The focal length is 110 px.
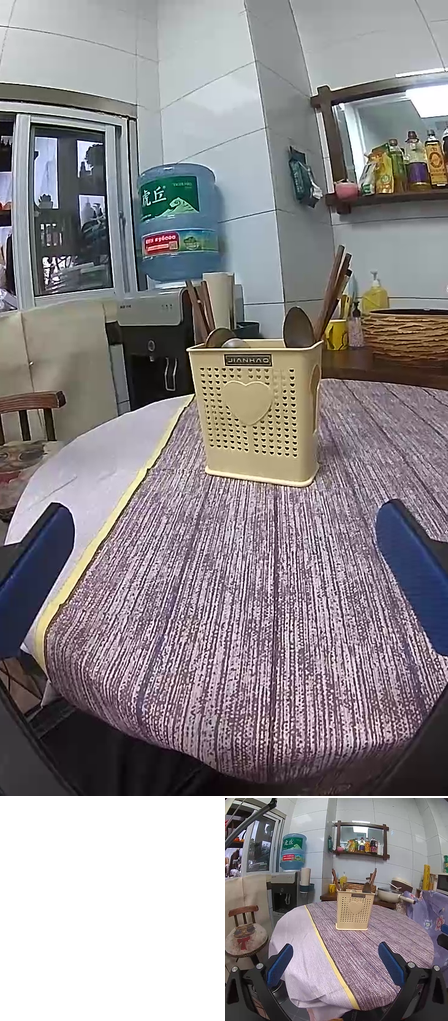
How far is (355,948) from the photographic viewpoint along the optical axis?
305mm

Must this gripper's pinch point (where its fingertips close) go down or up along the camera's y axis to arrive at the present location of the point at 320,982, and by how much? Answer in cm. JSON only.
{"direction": "down", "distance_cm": 11.4}

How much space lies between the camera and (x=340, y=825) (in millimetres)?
1169

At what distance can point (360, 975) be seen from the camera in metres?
0.203

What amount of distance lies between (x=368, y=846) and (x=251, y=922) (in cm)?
151.4

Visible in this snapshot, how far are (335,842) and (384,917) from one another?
1.247 m

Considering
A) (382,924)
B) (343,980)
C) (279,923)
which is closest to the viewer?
(343,980)

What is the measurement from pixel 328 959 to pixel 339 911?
186 millimetres

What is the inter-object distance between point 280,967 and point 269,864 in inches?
46.92

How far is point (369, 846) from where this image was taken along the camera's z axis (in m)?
1.146

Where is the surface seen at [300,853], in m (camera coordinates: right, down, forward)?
(-0.354, -0.551, 0.884)

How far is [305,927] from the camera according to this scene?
0.410 metres

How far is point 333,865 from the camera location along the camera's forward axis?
1.398m

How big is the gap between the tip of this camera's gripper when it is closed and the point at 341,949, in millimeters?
188

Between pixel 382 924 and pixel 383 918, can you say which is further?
pixel 383 918

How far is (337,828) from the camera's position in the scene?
3.933 ft

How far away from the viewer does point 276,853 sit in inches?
36.58

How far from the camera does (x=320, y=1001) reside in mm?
152

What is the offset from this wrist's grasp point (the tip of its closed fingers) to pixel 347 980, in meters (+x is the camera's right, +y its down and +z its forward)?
(0.026, 0.114, 0.060)

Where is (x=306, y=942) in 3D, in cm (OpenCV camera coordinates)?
(-9.6, 10.5, 31.6)

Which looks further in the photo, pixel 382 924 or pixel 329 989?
pixel 382 924

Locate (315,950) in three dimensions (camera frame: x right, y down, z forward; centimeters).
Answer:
(-6.1, 11.8, 28.2)

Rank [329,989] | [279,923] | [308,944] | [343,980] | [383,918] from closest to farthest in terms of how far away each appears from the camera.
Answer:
[329,989]
[343,980]
[308,944]
[279,923]
[383,918]

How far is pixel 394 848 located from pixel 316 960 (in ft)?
5.236

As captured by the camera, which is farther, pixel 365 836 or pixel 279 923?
pixel 365 836

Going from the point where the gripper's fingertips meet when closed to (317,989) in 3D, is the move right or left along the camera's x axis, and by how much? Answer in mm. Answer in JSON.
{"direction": "left", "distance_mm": 36}

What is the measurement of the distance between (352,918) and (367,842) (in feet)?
4.018
